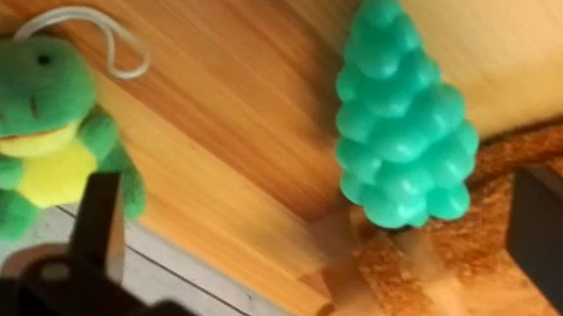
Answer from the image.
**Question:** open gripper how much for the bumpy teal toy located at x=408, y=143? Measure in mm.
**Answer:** Close to 33 millimetres.

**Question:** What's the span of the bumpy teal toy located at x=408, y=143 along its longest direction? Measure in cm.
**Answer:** I'd put the bumpy teal toy located at x=408, y=143 at 6.0 centimetres.

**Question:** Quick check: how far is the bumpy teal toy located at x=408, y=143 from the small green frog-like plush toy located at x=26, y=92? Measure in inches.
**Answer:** approx 4.1 inches

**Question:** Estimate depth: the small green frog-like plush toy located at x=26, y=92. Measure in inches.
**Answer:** The camera is 7.7 inches from the small green frog-like plush toy located at x=26, y=92.

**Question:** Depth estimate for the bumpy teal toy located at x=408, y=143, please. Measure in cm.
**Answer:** Estimated at 19.1 centimetres.

